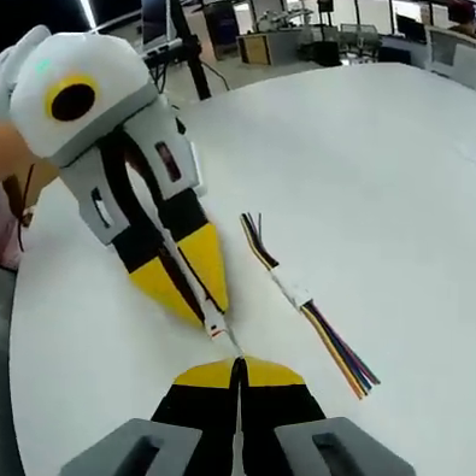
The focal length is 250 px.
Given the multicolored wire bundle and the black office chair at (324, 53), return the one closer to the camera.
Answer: The multicolored wire bundle is the nearer one.
